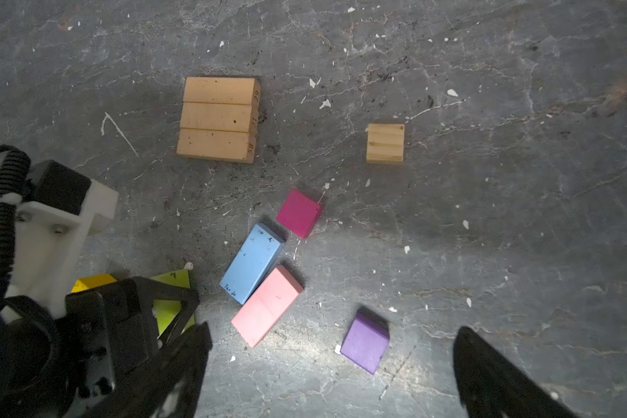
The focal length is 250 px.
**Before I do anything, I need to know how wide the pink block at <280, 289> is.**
30 millimetres

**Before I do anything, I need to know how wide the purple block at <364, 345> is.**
30 millimetres

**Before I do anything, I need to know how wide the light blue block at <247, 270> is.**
31 millimetres

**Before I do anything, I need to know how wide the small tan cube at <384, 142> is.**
30 millimetres

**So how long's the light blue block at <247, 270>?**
63 millimetres

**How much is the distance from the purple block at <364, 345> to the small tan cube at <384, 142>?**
151 millimetres

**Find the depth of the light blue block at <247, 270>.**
217 millimetres

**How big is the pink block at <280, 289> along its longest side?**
63 millimetres

